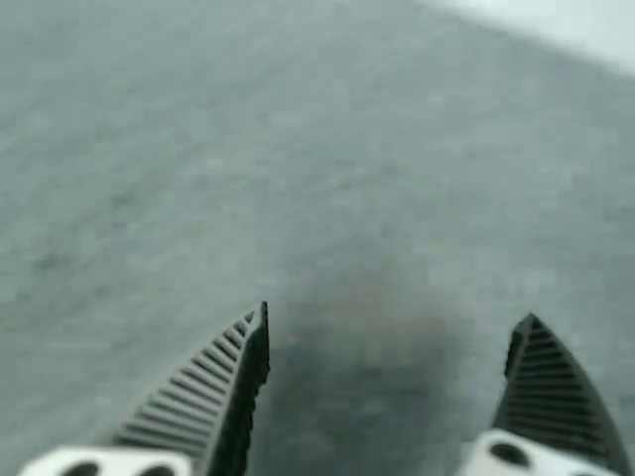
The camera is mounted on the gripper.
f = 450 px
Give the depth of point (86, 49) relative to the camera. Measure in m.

0.193 metres, roughly.

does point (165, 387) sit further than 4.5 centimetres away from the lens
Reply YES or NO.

YES

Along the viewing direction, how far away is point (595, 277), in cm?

20.9 centimetres from the camera.

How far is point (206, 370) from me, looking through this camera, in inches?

3.8 inches.

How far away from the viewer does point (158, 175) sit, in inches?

It's 7.1 inches away.

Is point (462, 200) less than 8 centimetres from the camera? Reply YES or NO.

NO

